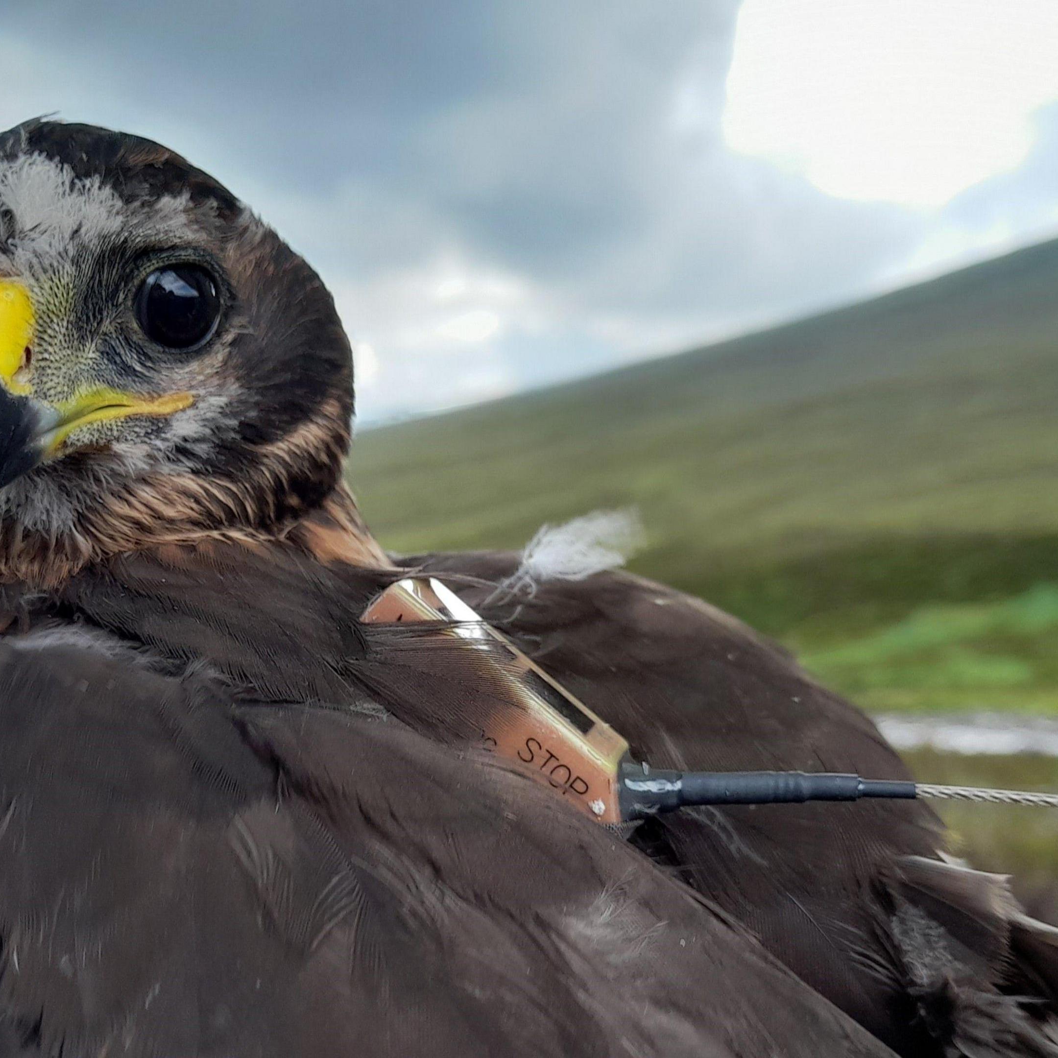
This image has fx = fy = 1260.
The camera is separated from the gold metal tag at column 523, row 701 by 15.4 centimetres.
